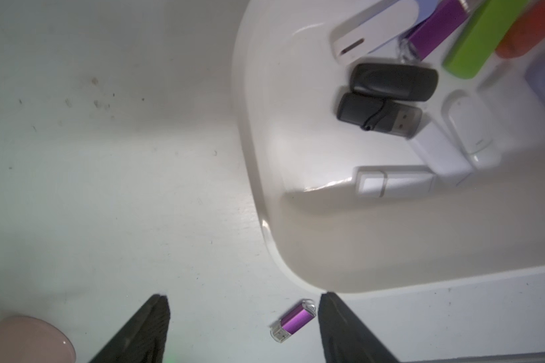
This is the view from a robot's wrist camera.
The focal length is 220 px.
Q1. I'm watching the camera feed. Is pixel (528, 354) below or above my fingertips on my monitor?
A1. Pixel (528, 354) appears below the fingertips in the frame.

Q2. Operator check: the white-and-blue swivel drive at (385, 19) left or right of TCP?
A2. For the white-and-blue swivel drive at (385, 19), it's right.

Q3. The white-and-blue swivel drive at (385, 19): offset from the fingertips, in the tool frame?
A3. Shift 8.8 cm right, 10.8 cm up and 10.5 cm forward.

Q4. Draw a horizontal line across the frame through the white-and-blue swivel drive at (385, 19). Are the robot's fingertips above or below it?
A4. The robot's fingertips appear below the white-and-blue swivel drive at (385, 19) in the frame.

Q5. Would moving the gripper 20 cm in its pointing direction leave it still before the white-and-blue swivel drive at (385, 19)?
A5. No.

